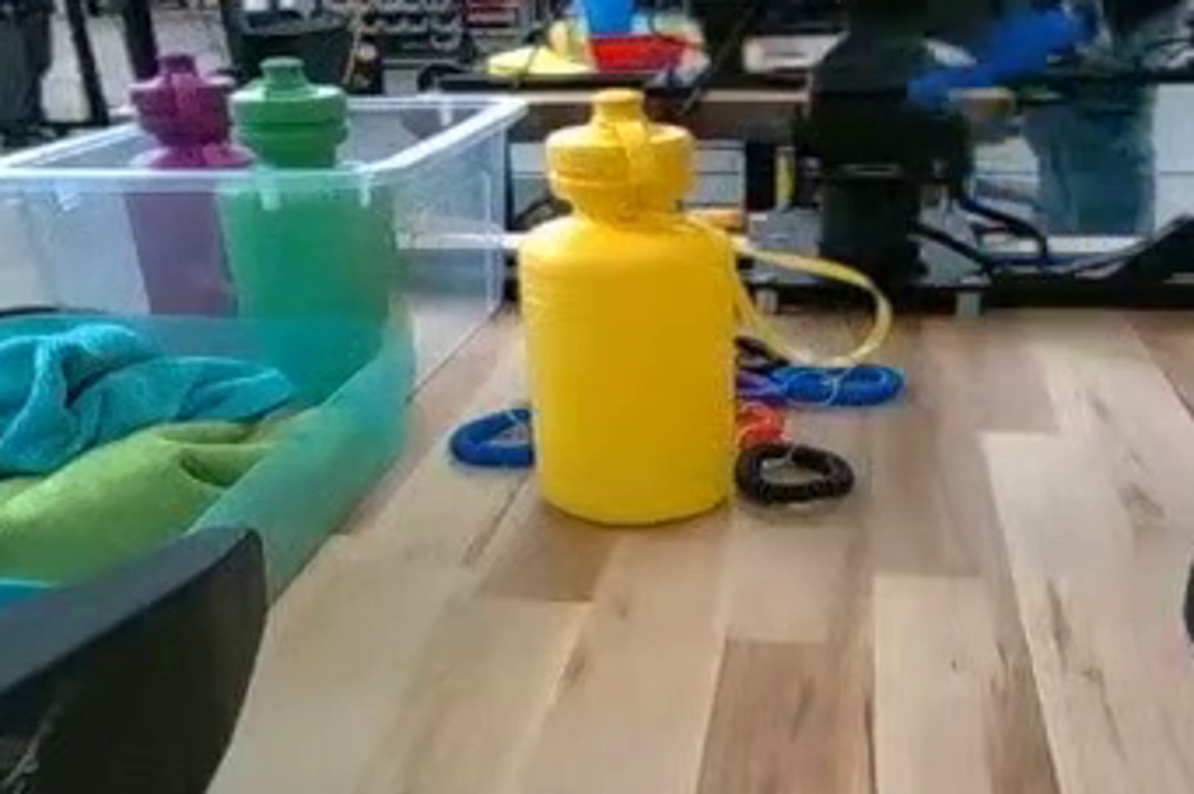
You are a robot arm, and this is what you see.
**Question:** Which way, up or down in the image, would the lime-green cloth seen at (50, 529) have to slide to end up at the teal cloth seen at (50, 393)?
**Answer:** up

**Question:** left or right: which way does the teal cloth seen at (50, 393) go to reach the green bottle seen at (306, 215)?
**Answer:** right

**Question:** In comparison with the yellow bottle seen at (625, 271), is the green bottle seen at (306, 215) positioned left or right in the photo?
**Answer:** left

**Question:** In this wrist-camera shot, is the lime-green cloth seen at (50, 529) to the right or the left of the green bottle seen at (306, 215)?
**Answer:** left

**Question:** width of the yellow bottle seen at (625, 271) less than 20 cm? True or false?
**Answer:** true

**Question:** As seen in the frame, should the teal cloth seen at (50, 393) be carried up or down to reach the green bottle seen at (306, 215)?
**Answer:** up

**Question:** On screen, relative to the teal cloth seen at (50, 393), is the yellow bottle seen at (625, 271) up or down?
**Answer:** up

